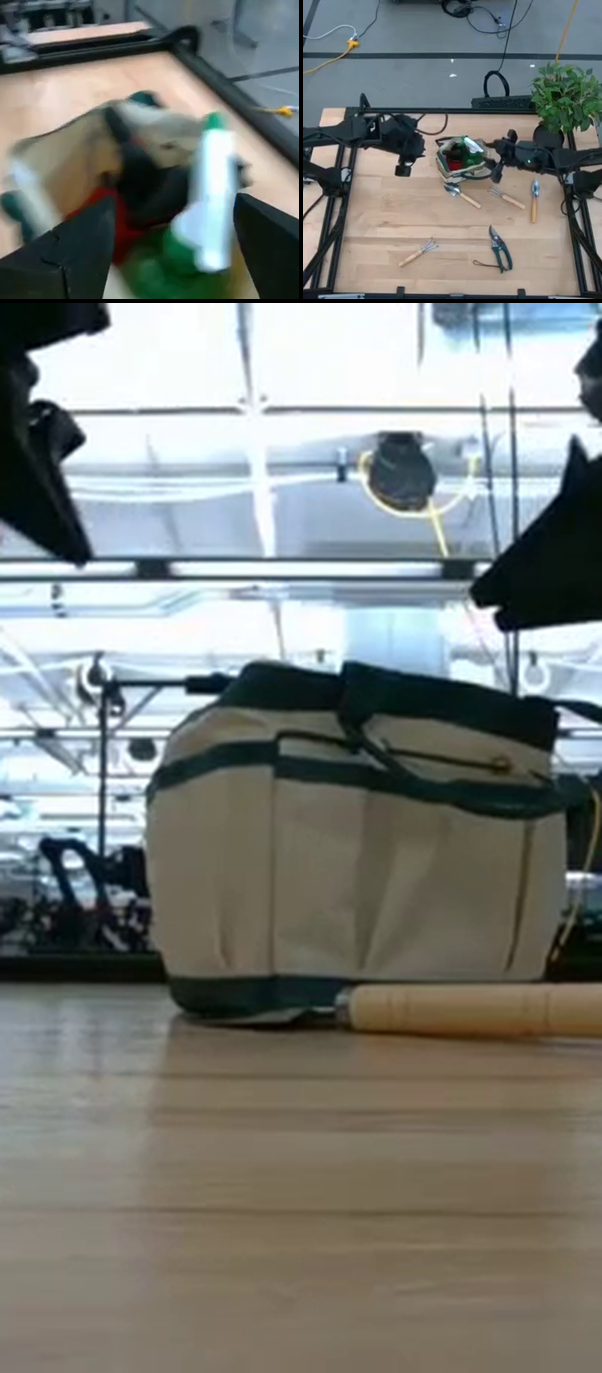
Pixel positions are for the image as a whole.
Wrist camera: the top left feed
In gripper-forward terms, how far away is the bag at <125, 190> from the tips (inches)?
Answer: 4.3 inches
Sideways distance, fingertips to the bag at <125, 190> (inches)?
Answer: Left: 1.0 inches
